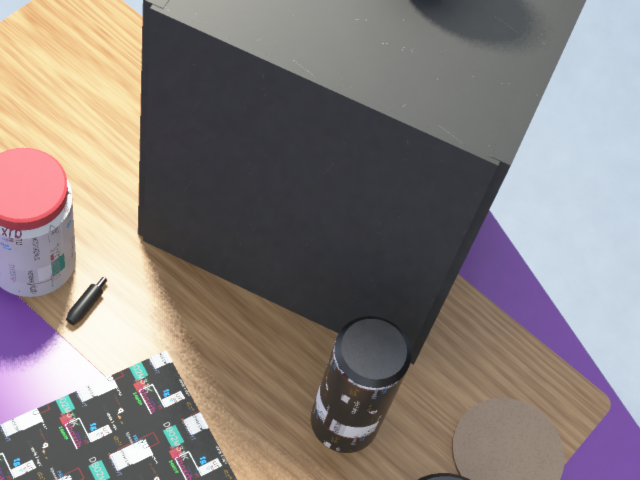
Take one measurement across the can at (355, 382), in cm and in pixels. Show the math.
Physical size ~ 5.0 cm
Edge pixels: (326, 368), (392, 400)
Apparent size = sqrt((392 - 326)**2 + (400 - 368)**2) = 73 px
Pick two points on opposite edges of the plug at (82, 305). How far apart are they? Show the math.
Physical size ~ 4.7 cm
Edge pixels: (69, 323), (105, 278)
Apparent size = sqrt((105 - 69)**2 + (323 - 278)**2) = 58 px
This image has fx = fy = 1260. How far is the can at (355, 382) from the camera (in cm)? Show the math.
Depth = focal length * physical size / apparent size = 1260 * 5.0 / 73 = 86.3 cm
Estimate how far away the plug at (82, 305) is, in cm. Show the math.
Depth = focal length * physical size / apparent size = 1260 * 4.7 / 58 = 102.1 cm
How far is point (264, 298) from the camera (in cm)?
101.0
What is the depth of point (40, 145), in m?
1.053
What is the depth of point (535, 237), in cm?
202.4
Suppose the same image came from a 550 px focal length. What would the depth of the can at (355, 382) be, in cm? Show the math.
Depth = focal length * physical size / apparent size = 550 * 5.0 / 73 = 37.7 cm
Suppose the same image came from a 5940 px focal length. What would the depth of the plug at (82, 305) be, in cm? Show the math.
Depth = focal length * physical size / apparent size = 5940 * 4.7 / 58 = 481.3 cm
